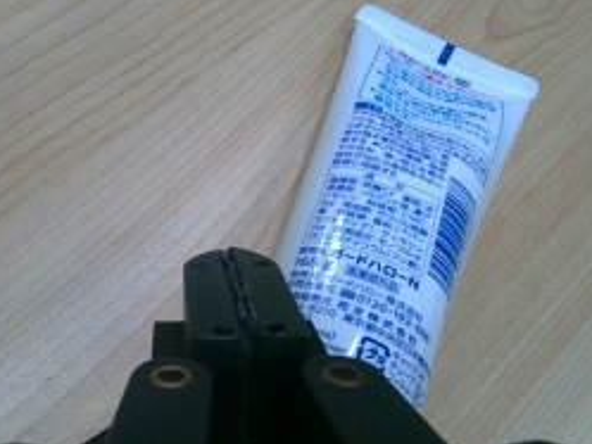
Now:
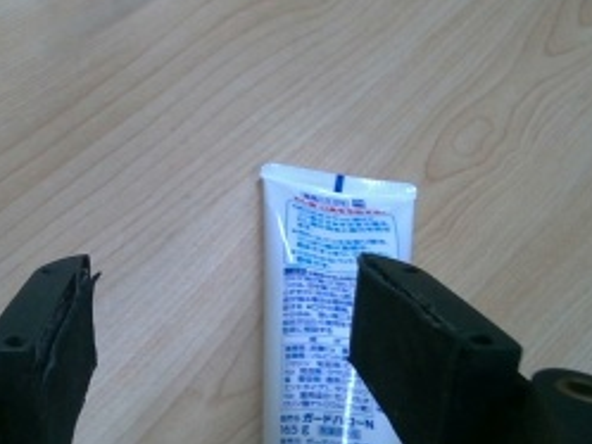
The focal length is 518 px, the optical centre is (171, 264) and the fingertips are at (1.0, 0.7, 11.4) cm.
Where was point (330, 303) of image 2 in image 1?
[403, 148]
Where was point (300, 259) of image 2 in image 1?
[379, 99]
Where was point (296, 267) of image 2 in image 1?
[371, 102]
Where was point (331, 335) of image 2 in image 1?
[394, 179]
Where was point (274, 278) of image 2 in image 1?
[342, 104]
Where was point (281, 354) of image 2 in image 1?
[324, 183]
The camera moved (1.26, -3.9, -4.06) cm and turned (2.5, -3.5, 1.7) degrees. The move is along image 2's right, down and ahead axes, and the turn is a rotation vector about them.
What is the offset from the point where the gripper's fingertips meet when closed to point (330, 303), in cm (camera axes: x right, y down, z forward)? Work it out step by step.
Same point in image 1: (403, 148)
Lens distortion: small
Without the rotation = (403, 148) rotated by (-2.5, 3.5, -1.7) degrees = (436, 161)
Disparity in y = 161 - 303 = -142 px
Pixels from centre = 161 - 264 = -103 px
Depth = (focal length × move down - pixels from centre × move ahead) / disparity = (518 × (-3.9) - (-103) × (-4.06)) / (-142) = (-2020.2 - 418.18) / (-142) = -2438.38 / (-142) = 17.2 cm
Right of the camera = (x - centre x) × depth / focal length = (330 - 171) × 17.2 / 518 = 5.3 cm
Down from the camera = (y - centre y) × depth / focal length = (303 - 264) × 17.2 / 518 = 1.3 cm
Offset = (right, down, depth) - fingertips = (5.3, 1.3, 17.2) - (1.0, 0.7, 11.4) = (4.3, 0.6, 5.8) cm
Is that point where the fingertips would close? no
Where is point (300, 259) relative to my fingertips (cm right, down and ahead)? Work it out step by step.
Same point in image 1: (379, 99)
Lens distortion: small
Without the rotation = (379, 99) rotated by (-2.5, 3.5, -1.7) degrees = (409, 113)
Disparity in y = 113 - 259 = -146 px
Pixels from centre = 113 - 264 = -151 px
Depth = (focal length × move down - pixels from centre × move ahead) / disparity = (518 × (-3.9) - (-151) × (-4.06)) / (-146) = (-2020.2 - 613.06) / (-146) = -2633.26 / (-146) = 18.0 cm
Right of the camera = (x - centre x) × depth / focal length = (300 - 171) × 18.0 / 518 = 4.5 cm
Down from the camera = (y - centre y) × depth / focal length = (259 - 264) × 18.0 / 518 = -0.2 cm
Offset = (right, down, depth) - fingertips = (4.5, -0.2, 18.0) - (1.0, 0.7, 11.4) = (3.5, -0.9, 6.6) cm
Is that point where the fingertips would close? no
